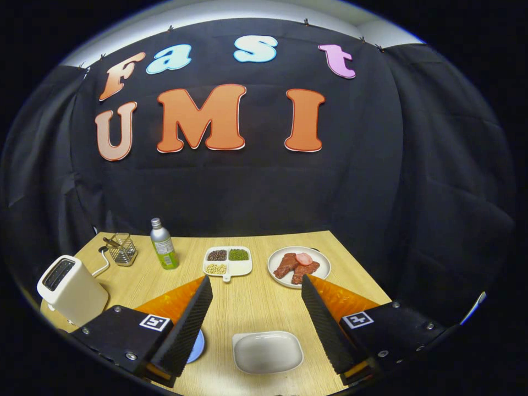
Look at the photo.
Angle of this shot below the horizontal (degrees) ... 20 deg
